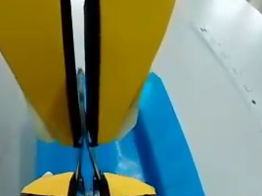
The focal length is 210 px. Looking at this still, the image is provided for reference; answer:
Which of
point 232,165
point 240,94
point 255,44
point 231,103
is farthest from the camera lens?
point 255,44

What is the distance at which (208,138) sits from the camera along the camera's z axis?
0.250 meters

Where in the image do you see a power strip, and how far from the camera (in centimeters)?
[238, 80], 35.0 centimeters

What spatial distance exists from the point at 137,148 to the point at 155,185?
4.4 centimetres

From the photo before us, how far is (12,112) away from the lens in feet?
0.642

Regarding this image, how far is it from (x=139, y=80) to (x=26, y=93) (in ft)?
0.099

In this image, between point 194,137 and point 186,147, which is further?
point 194,137

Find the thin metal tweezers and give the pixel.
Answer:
(95, 163)

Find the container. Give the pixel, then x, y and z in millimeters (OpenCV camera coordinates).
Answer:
[169,157], at (37, 56, 187)

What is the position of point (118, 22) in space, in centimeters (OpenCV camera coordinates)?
(-0.3, -1.9, 4.9)

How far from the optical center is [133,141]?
21.7 centimetres

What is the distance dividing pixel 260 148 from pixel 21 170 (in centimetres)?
31.5

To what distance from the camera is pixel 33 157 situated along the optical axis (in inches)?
6.91

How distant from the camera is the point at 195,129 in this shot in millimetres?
252

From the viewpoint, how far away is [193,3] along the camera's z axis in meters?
0.539

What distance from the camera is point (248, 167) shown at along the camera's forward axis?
23.8 centimetres

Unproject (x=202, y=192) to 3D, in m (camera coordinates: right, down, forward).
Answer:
(0.059, 0.074, 0.145)

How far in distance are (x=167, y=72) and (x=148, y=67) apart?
0.841ft

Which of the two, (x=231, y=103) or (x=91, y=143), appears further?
(x=231, y=103)

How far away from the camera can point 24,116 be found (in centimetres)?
19.8
